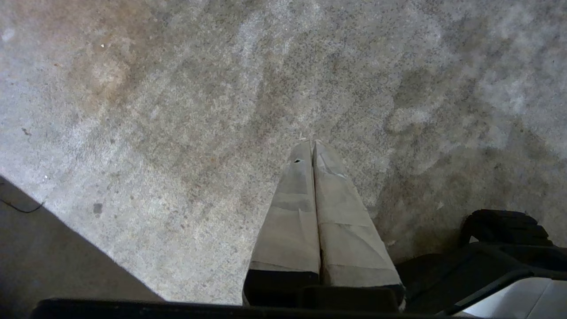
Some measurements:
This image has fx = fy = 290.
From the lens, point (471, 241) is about 19.8 in away.
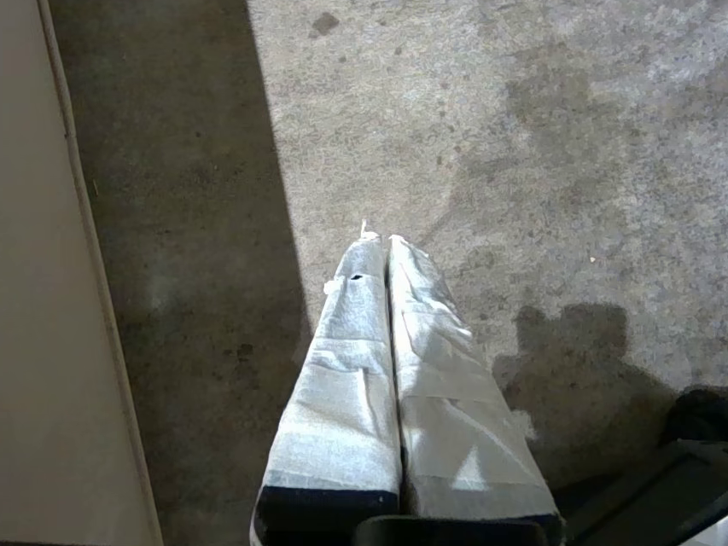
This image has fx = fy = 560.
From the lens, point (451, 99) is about 21.5 in away.
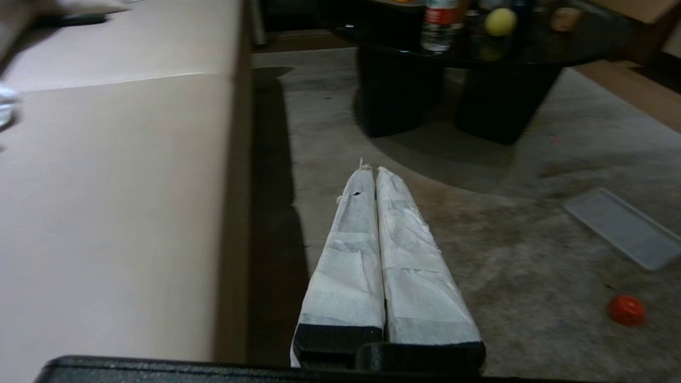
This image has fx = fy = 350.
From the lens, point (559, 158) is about 49.1 in away.
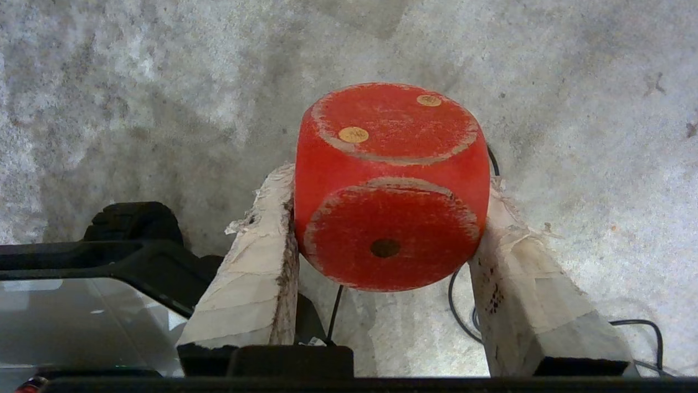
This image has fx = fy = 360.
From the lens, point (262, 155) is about 20.5 in away.
